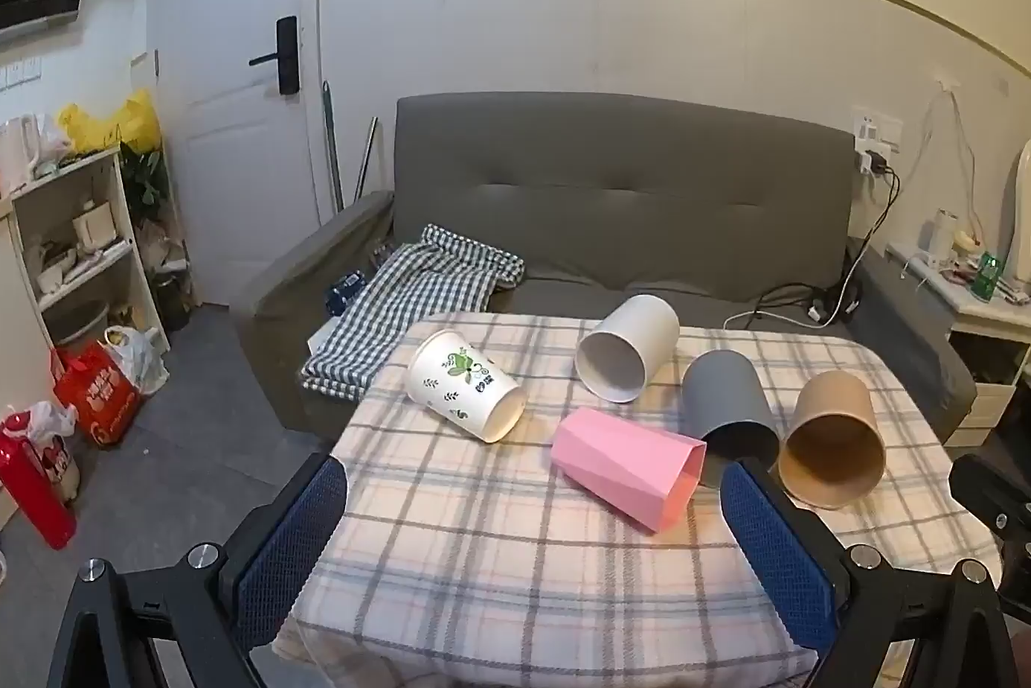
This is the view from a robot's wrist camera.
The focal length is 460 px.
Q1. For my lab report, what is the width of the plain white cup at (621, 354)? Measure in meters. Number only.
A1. 0.064

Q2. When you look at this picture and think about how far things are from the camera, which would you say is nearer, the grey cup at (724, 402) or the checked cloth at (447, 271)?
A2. grey cup

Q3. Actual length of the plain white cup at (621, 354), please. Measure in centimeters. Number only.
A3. 11.4

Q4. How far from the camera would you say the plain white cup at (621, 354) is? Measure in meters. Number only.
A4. 0.415

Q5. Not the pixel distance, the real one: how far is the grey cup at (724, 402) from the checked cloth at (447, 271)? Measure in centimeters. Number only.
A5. 77.5

